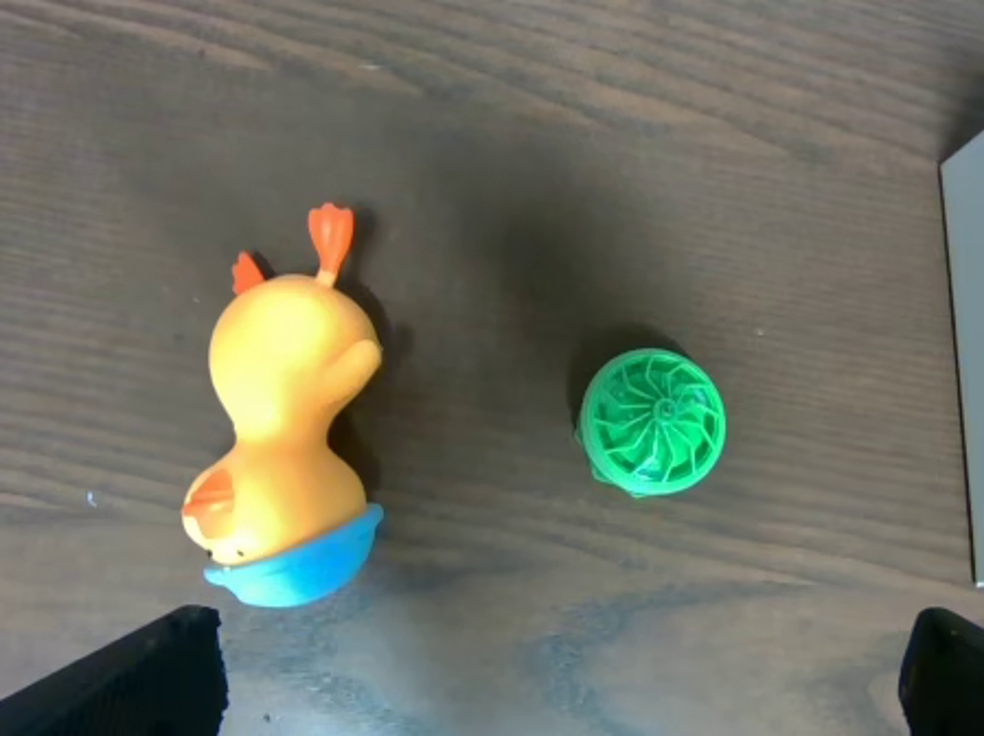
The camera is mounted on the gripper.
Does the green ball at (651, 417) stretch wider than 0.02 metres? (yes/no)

Yes.

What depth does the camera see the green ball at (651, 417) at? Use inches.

9.6 inches.

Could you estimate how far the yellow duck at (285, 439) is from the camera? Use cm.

21.5 centimetres.

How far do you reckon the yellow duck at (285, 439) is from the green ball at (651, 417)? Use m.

0.118 metres.

